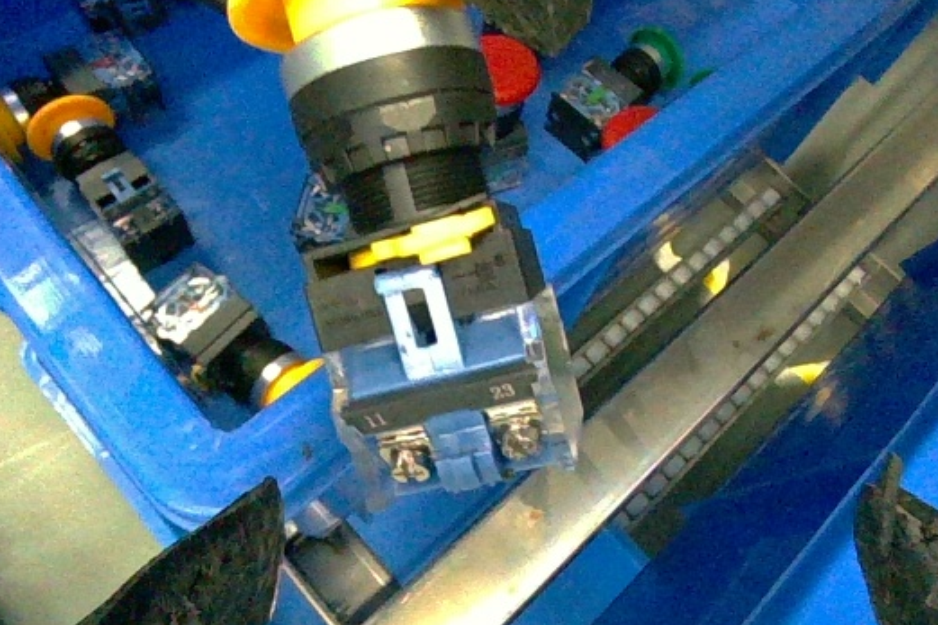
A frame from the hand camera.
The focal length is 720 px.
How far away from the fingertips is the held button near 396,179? 53 mm
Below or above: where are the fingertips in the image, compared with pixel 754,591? above
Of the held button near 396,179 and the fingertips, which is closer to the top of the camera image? the held button near 396,179
